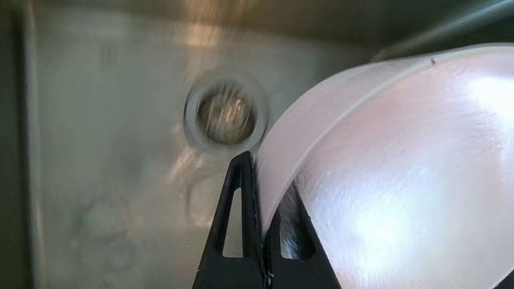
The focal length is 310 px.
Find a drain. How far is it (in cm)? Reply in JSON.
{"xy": [225, 116], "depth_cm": 44.3}
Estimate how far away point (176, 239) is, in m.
0.426
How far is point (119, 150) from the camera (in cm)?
40.7
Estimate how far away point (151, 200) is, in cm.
41.9
